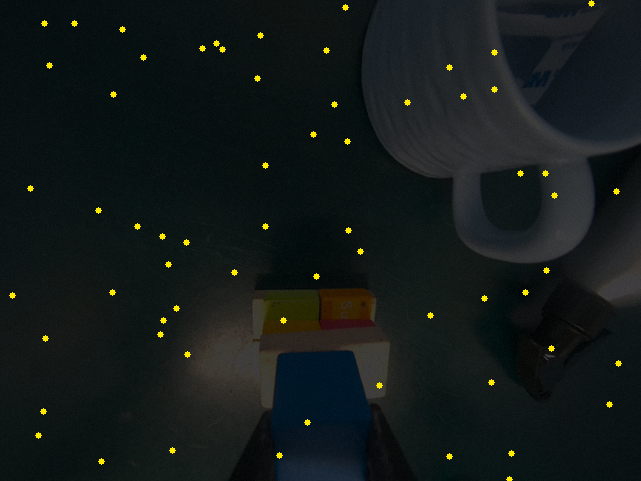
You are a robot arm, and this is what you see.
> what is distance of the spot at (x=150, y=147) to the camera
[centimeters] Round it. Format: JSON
{"answer_cm": 14}
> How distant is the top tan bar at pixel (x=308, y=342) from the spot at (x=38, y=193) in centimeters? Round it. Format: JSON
{"answer_cm": 16}
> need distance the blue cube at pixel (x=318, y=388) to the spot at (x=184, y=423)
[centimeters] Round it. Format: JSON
{"answer_cm": 15}
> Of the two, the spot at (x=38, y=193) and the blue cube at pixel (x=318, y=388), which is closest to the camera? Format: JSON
{"answer": "blue cube at pixel (x=318, y=388)"}
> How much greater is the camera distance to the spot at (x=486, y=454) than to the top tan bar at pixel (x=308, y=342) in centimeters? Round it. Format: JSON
{"answer_cm": 10}
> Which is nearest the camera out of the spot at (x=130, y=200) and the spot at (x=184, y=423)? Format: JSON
{"answer": "spot at (x=130, y=200)"}
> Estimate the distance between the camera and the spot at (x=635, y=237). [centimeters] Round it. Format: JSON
{"answer_cm": 15}
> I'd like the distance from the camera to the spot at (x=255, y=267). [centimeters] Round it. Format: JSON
{"answer_cm": 16}
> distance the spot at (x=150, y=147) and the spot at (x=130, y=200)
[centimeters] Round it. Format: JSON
{"answer_cm": 3}
